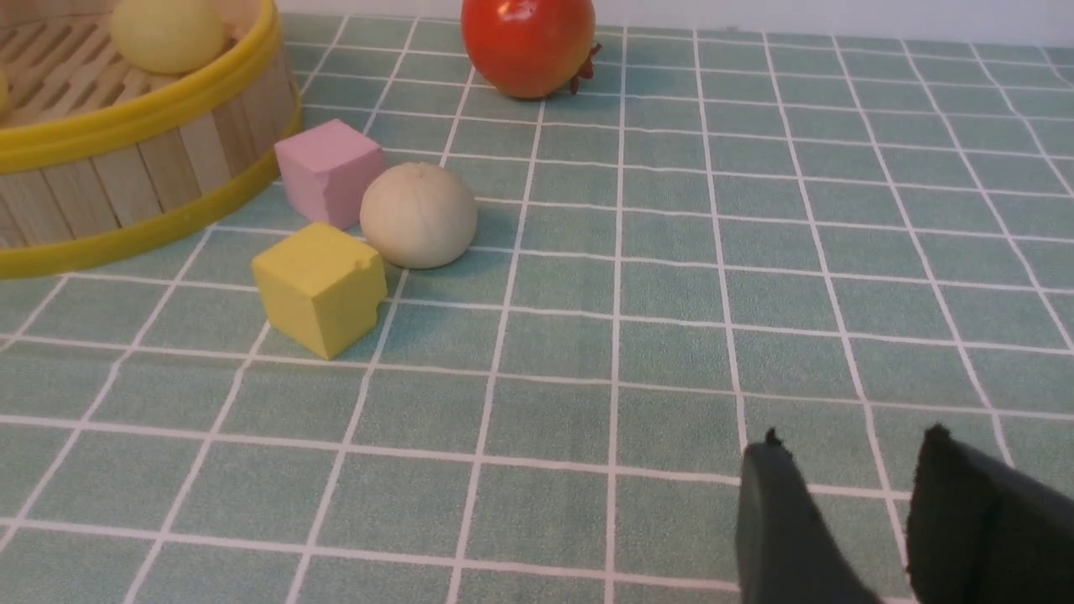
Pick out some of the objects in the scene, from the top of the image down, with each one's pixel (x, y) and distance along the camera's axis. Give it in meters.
1. red tomato: [525, 49], 0.423 m
2. round wooden basket: [104, 159], 0.322 m
3. pink cube: [327, 169], 0.346 m
4. yellow cube: [322, 287], 0.288 m

